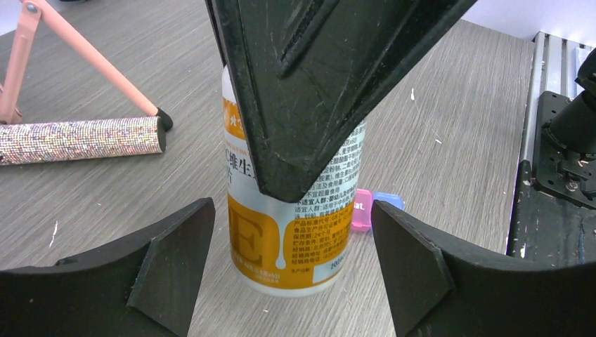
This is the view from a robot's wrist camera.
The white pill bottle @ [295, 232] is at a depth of 9.9 centimeters.
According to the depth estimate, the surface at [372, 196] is 29.7 centimeters from the camera.
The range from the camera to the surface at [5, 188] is 29.2 centimeters.
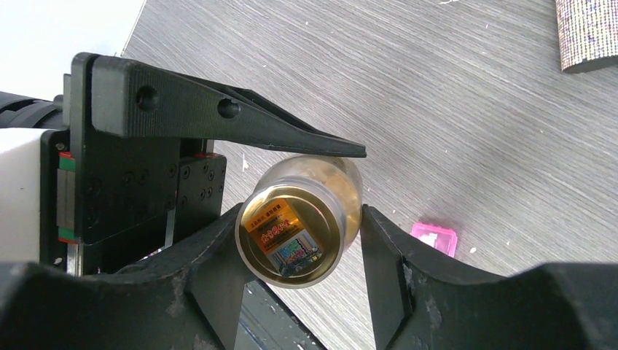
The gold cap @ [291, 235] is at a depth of 11.1 centimeters.
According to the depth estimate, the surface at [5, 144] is 8.8 centimeters from the camera.
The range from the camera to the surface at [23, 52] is 49.0 centimeters.
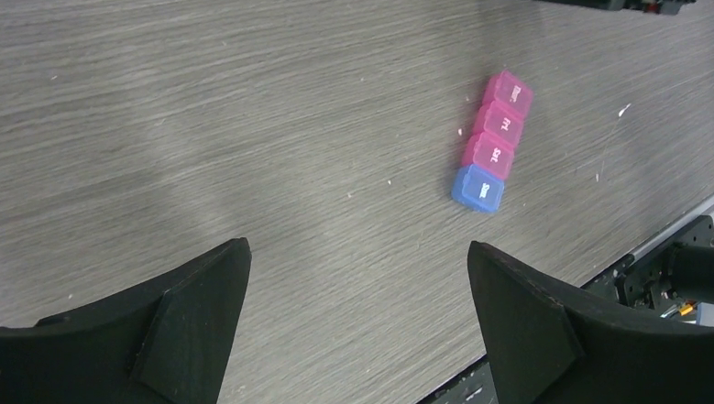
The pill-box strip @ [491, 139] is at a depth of 31.7 centimeters.
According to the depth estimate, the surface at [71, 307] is 21.5 centimeters from the camera.
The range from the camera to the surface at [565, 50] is 38.6 centimeters.
